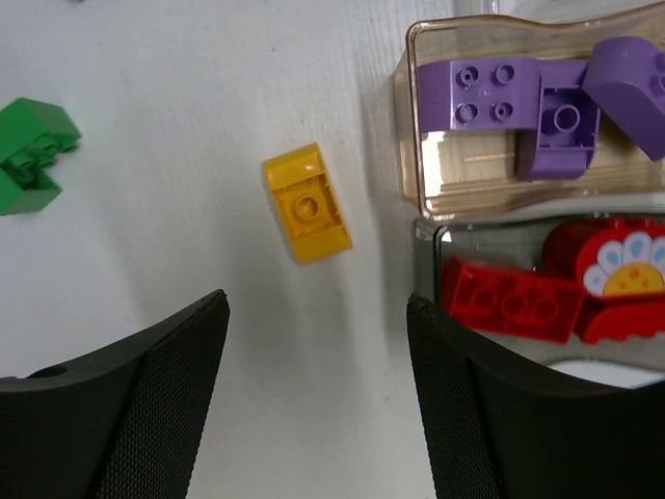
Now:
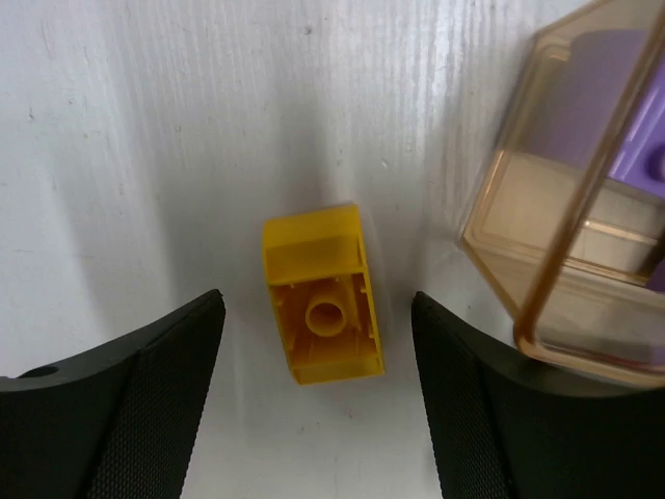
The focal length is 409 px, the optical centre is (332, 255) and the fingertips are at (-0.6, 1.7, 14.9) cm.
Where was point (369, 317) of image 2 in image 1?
[332, 201]
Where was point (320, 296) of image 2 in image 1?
[302, 192]
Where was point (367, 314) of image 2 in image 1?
[331, 200]
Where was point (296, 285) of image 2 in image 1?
[287, 187]
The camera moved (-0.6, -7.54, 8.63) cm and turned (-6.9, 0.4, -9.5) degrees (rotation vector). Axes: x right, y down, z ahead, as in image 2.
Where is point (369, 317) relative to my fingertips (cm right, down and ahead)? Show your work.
Same point in image 1: (332, 201)
Lens distortion: small
Corrected for the turn = (332, 201) rotated by (6.9, -0.4, 9.5) degrees = (342, 151)
Parallax in y = 151 - 317 = -166 px
Pixels from centre = 151 - 255 = -104 px
Depth = (focal length * move down - pixels from centre * move ahead) / parallax = (409 * (-7.54) - (-104) * 8.63) / (-166) = (-3083.86 - (-897.52)) / (-166) = -2186.34 / (-166) = 13.2 cm
Right of the camera = (x - centre x) * depth / focal length = (369 - 332) * 13.2 / 409 = 1.2 cm
Down from the camera = (y - centre y) * depth / focal length = (317 - 255) * 13.2 / 409 = 2.0 cm
From the fingertips = (right, down, depth) - fingertips = (1.2, 2.0, 13.2) - (-0.6, 1.7, 14.9) = (1.8, 0.3, -1.7) cm
Between the fingers? maybe
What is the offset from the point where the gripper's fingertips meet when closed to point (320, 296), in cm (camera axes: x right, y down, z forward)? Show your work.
Same point in image 1: (302, 192)
Lens distortion: small
Corrected for the turn = (302, 192) rotated by (6.9, -0.4, 9.5) degrees = (314, 136)
Parallax in y = 136 - 296 = -160 px
Pixels from centre = 136 - 255 = -119 px
Depth = (focal length * move down - pixels from centre * move ahead) / parallax = (409 * (-7.54) - (-119) * 8.63) / (-160) = (-3083.86 - (-1026.97)) / (-160) = -2056.89 / (-160) = 12.9 cm
Right of the camera = (x - centre x) * depth / focal length = (320 - 332) * 12.9 / 409 = -0.4 cm
Down from the camera = (y - centre y) * depth / focal length = (296 - 255) * 12.9 / 409 = 1.3 cm
From the fingertips = (right, down, depth) - fingertips = (-0.4, 1.3, 12.9) - (-0.6, 1.7, 14.9) = (0.2, -0.4, -2.0) cm
Between the fingers? no
